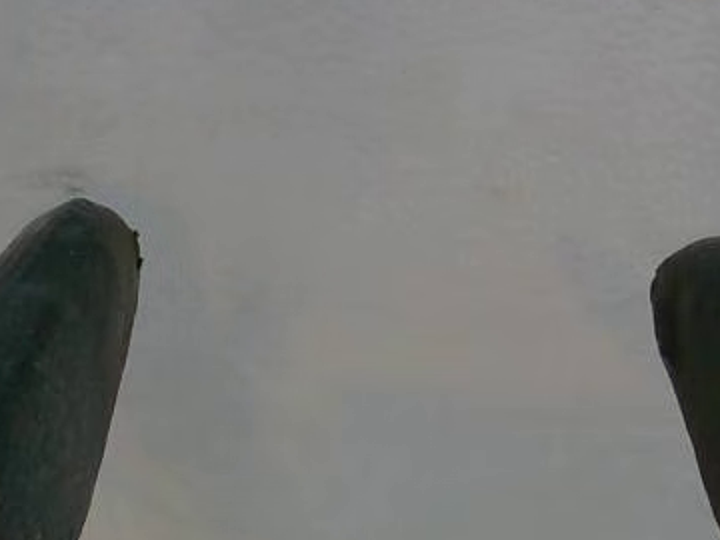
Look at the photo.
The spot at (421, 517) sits 49.6 cm from the camera.
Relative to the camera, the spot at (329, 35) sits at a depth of 28.8 cm.
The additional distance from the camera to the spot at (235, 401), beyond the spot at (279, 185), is 9.9 cm.
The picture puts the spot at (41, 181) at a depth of 34.5 cm.
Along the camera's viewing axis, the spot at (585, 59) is 28.8 cm out.
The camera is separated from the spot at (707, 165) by 31.4 cm.
